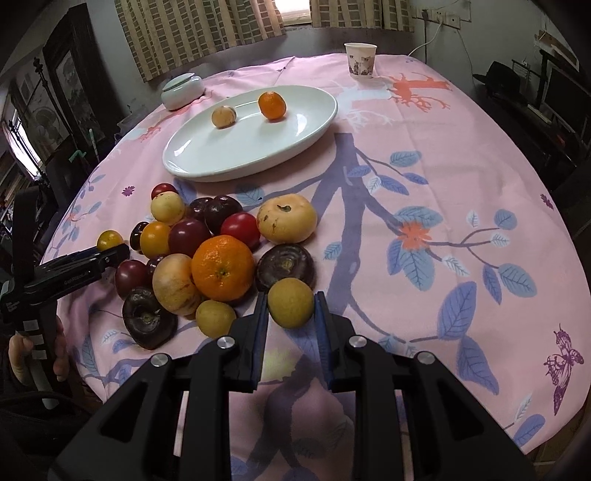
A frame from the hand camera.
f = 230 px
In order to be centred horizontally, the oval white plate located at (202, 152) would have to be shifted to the right.
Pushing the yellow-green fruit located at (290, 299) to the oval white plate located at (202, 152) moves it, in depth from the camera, farther
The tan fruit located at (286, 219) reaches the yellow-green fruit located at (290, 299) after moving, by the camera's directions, 3 mm to the right, 44 mm down and 55 mm back.
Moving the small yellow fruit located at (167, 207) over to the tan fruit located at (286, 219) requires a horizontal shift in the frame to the right.
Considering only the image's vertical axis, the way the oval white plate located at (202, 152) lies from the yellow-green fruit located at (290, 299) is up.
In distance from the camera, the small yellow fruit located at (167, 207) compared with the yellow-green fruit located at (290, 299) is farther.
